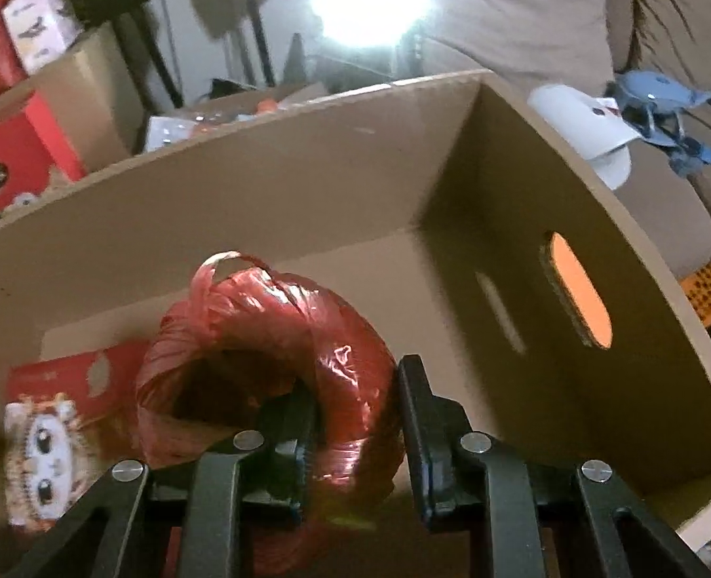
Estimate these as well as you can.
<question>Which one's nearer, the sofa near [599, 21] or the open cardboard box near [619, 244]? Answer in a sentence.</question>
<answer>It's the open cardboard box.</answer>
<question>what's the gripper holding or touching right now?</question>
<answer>it has its fingers around one side of a shiny red bundle of plastic twine or ribbon.</answer>
<question>Estimate the true distance between the open cardboard box near [619, 244] and the sofa near [599, 21]. No need to be exact. Tell me briefly.</question>
<answer>Roughly 820mm.</answer>
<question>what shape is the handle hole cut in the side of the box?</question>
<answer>a long rounded oval</answer>
<question>Not the pixel distance, the real one: how far is point [257, 56] from point [200, 9]? No need to be exact. Answer in a sentence.</question>
<answer>The distance is about 198mm.</answer>
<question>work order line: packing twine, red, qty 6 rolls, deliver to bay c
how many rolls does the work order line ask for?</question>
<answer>6 rolls</answer>
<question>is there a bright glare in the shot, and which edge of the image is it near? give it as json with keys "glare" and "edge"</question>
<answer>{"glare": true, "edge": "top"}</answer>
